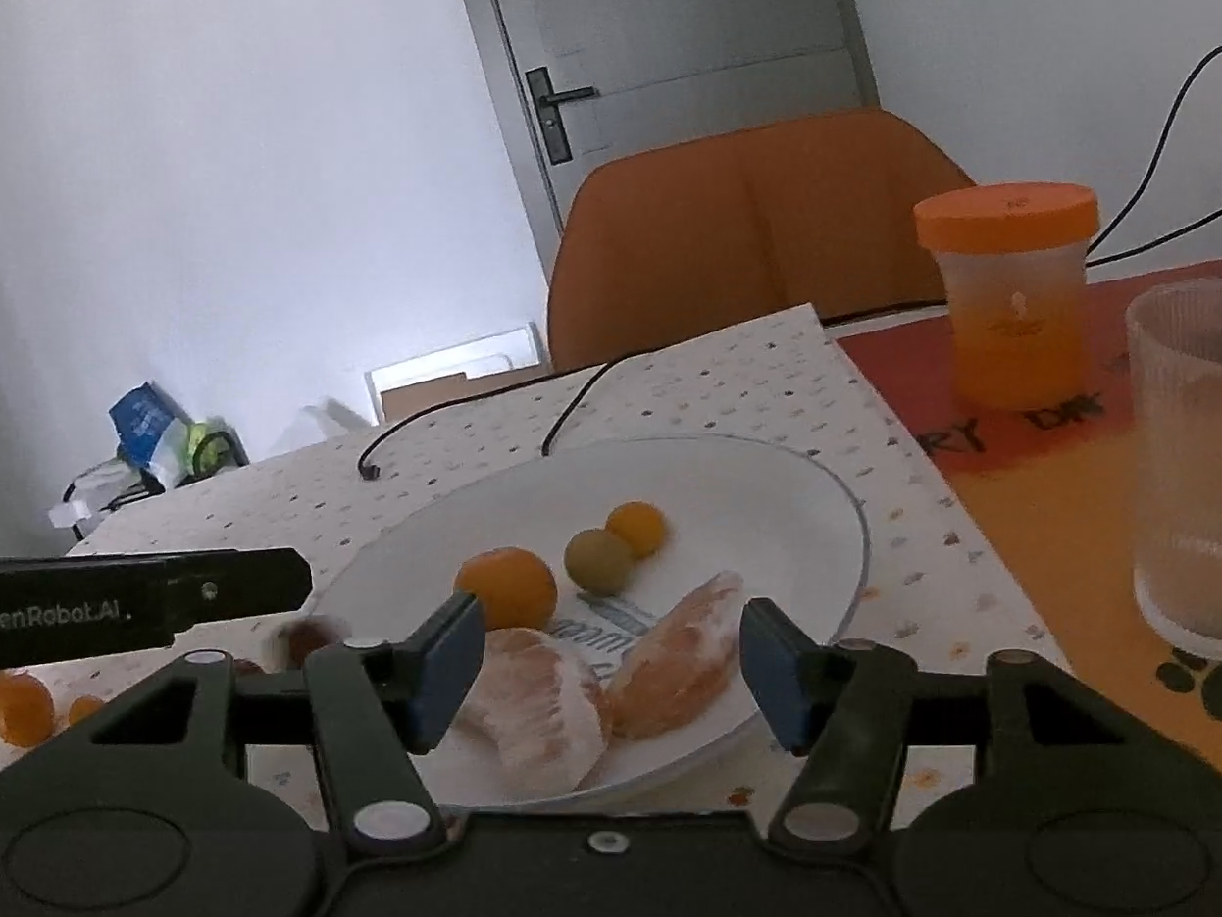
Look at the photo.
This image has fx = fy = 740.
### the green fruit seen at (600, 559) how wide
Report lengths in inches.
Best guess: 1.0 inches.

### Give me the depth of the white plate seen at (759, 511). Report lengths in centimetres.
Roughly 27.8 centimetres.

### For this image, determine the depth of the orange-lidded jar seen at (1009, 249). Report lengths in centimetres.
30.0 centimetres from the camera.

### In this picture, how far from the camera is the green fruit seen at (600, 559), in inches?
10.9 inches or so.

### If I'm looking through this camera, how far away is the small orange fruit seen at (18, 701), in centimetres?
The camera is 26.5 centimetres from the small orange fruit seen at (18, 701).

